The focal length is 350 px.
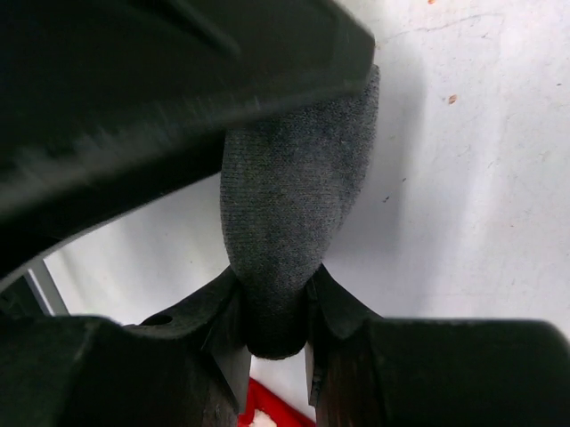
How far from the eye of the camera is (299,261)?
0.106 metres

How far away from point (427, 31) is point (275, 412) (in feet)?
0.678

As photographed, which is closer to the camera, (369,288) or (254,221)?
(254,221)

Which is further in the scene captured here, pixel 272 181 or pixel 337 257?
pixel 337 257

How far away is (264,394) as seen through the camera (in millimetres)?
207

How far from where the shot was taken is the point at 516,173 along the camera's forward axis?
10.9 cm

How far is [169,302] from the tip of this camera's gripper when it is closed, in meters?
0.092

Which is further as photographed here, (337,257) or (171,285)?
(171,285)

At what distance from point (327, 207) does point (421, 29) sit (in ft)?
0.190

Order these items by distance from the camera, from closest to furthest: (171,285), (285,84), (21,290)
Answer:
(285,84), (171,285), (21,290)

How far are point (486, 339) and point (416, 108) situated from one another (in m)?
0.092

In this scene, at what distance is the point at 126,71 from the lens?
46 mm

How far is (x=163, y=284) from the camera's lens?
19.7 centimetres

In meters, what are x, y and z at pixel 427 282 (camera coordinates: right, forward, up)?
(0.053, 0.138, -0.028)

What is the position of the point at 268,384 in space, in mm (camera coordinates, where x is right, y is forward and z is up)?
(-14, 208, -104)

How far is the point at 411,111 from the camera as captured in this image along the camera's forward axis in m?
0.111

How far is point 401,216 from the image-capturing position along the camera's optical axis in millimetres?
129

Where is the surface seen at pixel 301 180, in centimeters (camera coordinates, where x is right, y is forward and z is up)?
(0.3, 9.9, 0.9)

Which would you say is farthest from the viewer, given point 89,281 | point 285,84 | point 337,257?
point 89,281

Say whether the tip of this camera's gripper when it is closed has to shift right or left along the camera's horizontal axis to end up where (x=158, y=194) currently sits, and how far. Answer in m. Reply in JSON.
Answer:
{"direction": "left", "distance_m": 0.036}

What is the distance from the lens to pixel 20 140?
0.122ft

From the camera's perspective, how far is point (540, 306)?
12.6 centimetres

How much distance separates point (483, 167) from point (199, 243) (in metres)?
0.126

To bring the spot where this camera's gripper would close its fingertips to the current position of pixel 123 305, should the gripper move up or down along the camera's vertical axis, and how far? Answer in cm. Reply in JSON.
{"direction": "down", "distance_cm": 4.1}

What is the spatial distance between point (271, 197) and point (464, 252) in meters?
0.076

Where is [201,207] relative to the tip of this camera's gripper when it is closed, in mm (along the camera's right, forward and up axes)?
(-36, 11, 20)

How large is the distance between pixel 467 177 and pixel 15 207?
0.384 feet
